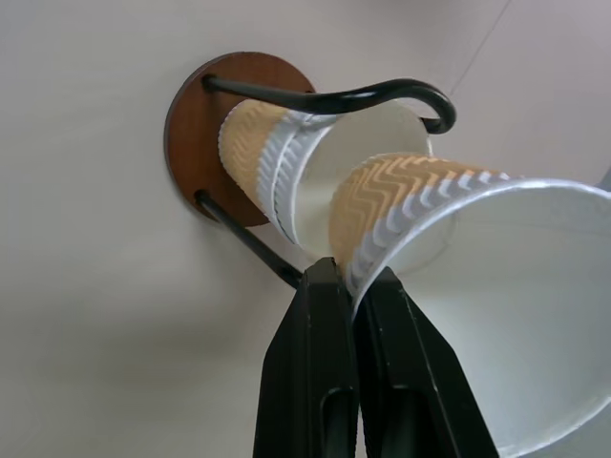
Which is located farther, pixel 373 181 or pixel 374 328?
pixel 373 181

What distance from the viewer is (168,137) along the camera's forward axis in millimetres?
201

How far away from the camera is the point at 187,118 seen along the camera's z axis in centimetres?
20.2

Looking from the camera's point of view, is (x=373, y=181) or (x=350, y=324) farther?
(x=373, y=181)

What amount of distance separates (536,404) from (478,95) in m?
0.307

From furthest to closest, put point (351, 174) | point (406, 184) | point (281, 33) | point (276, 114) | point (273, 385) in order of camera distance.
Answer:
1. point (281, 33)
2. point (276, 114)
3. point (351, 174)
4. point (406, 184)
5. point (273, 385)

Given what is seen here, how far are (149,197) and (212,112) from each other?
59mm

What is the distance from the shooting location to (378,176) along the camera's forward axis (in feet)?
0.327

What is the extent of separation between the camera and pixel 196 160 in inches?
8.35

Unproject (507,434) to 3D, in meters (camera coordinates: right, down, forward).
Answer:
(0.052, 0.051, 0.093)

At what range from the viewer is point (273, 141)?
15.4 centimetres

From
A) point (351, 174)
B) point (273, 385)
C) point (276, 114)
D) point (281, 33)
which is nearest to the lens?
point (273, 385)

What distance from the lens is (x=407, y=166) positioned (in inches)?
3.77

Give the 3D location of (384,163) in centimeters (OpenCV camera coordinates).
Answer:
(2.4, -1.9, 10.8)

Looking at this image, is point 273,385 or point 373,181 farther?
point 373,181

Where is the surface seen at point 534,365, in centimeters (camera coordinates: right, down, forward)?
(6.2, 3.6, 9.8)

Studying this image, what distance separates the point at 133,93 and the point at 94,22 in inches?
1.32

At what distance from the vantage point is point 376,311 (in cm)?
6.9

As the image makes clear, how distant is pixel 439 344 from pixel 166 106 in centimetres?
18.8

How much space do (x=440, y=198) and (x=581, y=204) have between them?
0.097 feet

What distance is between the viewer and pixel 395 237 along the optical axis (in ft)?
0.239

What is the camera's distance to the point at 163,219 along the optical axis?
0.221m

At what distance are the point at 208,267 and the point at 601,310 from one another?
0.206 metres
